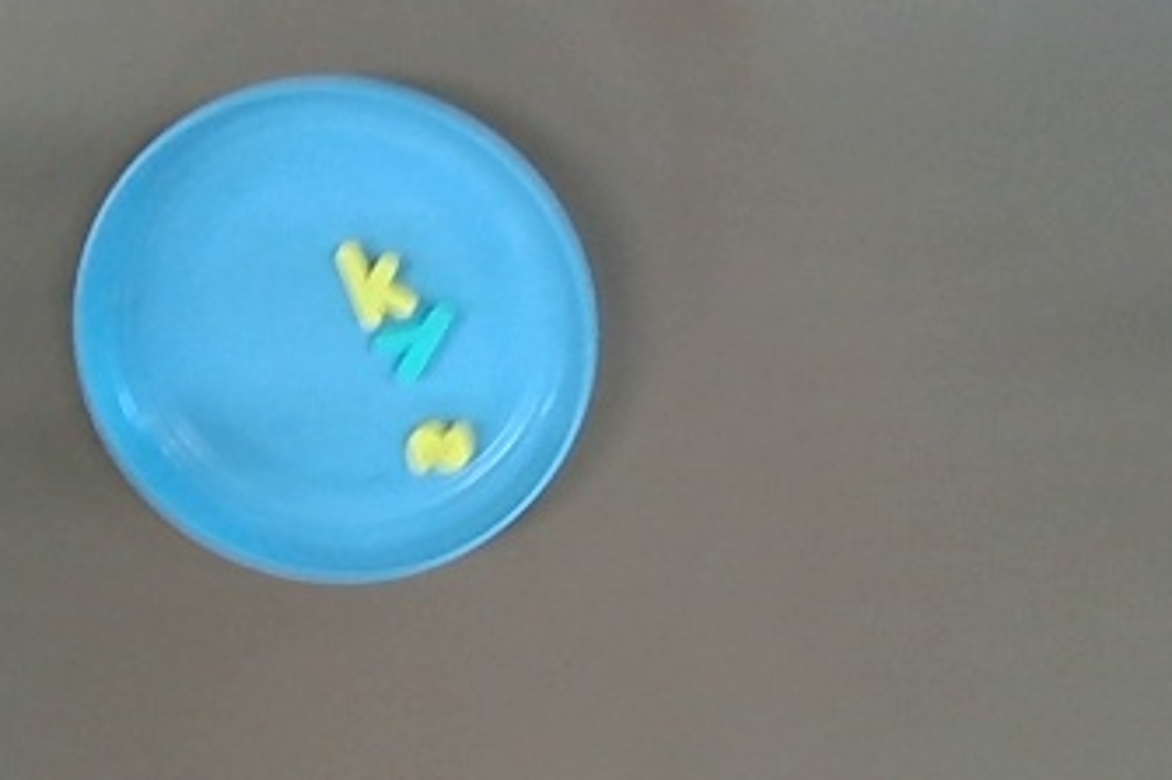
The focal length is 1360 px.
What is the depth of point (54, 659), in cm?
59.2
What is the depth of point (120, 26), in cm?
50.1
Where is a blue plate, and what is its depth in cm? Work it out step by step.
Location: (257, 410)
Edge pixels: (75, 328), (596, 328)
Span in pixels = 596 - 75 = 521 px
Real span ≈ 19.8 cm
Depth = focal length · real span / span in pixels = 1360 · 19.8 / 521 = 51.7 cm
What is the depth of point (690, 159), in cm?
50.9
